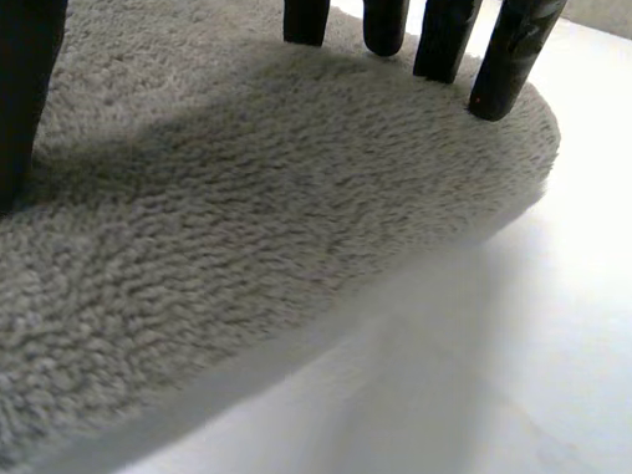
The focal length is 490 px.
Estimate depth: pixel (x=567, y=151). 24.9 cm
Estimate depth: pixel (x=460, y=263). 16.8 cm
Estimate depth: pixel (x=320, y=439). 10.8 cm
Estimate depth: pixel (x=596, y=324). 15.2 cm
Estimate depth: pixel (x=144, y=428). 11.0 cm
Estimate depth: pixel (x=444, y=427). 11.6 cm
